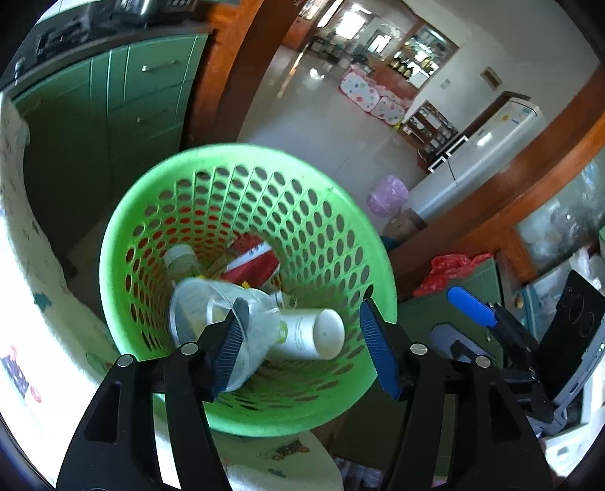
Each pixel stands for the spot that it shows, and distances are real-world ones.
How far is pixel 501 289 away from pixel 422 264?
36.6 cm

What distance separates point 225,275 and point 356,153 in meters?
2.12

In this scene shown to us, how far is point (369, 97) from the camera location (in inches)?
113.46

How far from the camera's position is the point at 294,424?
12.2 centimetres

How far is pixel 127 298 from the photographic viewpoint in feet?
0.42

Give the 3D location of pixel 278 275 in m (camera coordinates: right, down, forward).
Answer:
(-0.037, 0.046, 0.340)

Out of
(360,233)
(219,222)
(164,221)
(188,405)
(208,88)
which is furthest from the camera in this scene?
(208,88)

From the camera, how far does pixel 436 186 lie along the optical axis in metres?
1.47

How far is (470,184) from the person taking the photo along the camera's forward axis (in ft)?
3.91

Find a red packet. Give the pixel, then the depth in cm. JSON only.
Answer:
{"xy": [252, 261], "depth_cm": 28.8}

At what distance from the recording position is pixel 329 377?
0.19 m

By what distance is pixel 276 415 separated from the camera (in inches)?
5.12

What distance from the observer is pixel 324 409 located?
139 mm

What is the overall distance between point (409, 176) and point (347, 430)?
261.7 cm

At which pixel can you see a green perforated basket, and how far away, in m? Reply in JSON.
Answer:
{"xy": [342, 212], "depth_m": 0.273}

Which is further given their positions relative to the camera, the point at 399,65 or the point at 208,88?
the point at 399,65

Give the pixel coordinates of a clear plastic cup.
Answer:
[204,317]

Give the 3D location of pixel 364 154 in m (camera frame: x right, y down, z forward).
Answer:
(0.602, -0.895, 2.167)

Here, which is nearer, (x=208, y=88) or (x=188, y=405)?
(x=188, y=405)

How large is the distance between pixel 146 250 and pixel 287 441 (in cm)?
23.4

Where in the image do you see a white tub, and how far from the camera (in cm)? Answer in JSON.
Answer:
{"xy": [316, 332], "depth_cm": 20.7}
